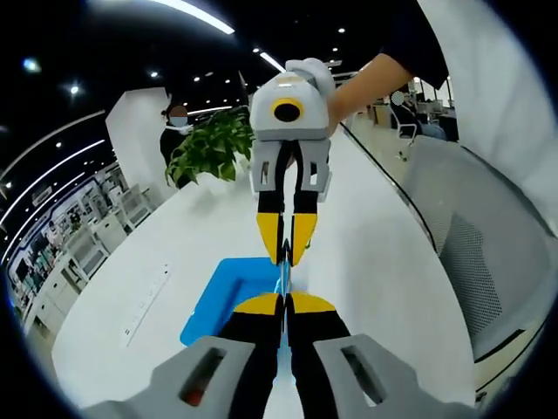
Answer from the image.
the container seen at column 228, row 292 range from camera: 0.284 metres
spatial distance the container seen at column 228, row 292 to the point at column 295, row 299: 0.231 metres
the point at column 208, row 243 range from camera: 0.455 metres
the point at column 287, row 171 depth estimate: 0.771 metres
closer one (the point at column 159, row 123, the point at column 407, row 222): The point at column 407, row 222
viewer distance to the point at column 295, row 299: 0.096 metres
